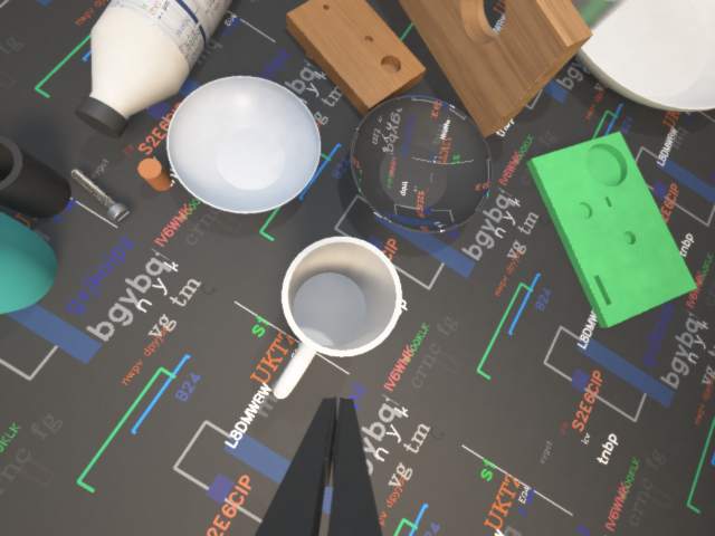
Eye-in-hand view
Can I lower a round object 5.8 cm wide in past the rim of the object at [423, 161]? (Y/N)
Y
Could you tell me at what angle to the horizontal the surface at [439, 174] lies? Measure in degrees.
0
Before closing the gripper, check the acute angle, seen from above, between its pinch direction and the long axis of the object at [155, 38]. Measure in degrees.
70
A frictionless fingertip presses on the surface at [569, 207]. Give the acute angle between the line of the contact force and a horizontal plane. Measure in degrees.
90
